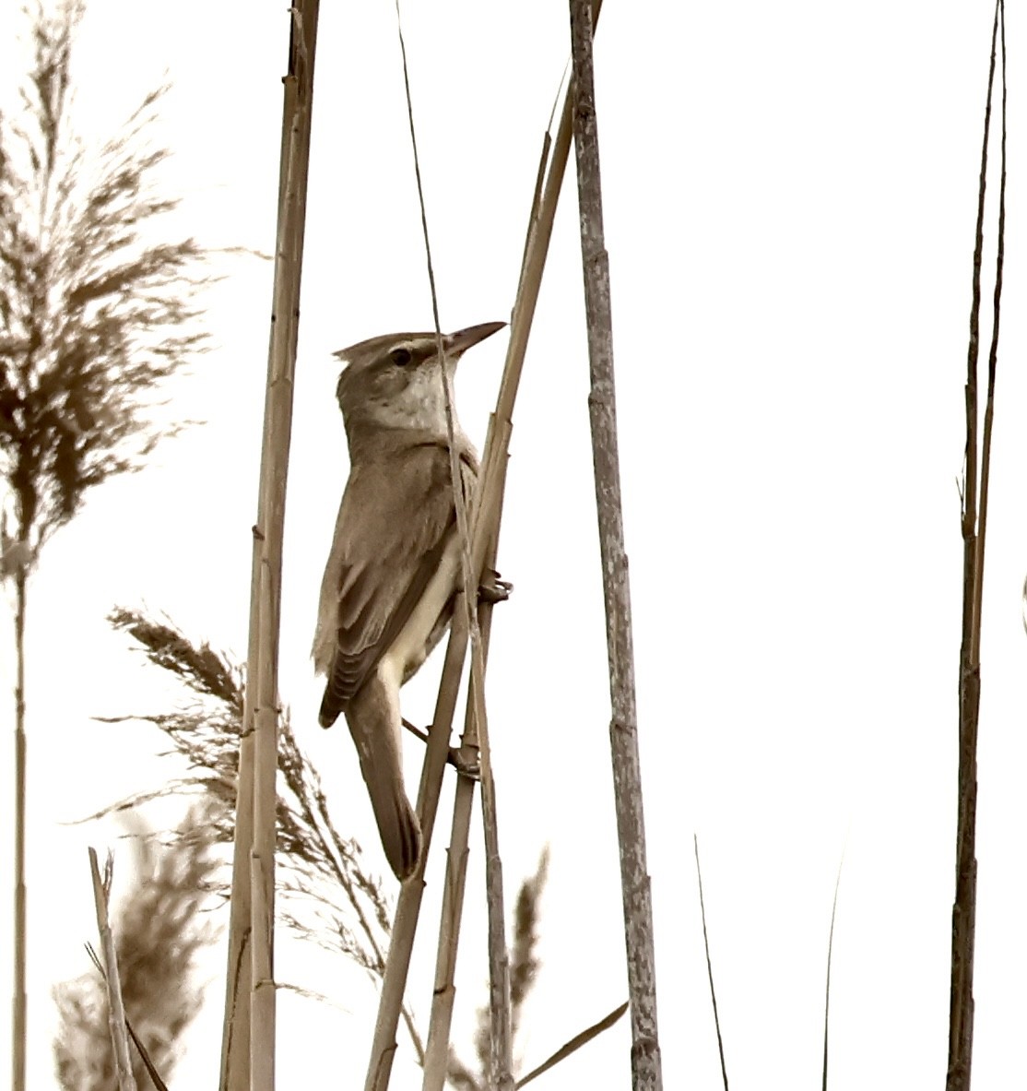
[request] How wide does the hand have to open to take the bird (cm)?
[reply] approx. 4.0 cm
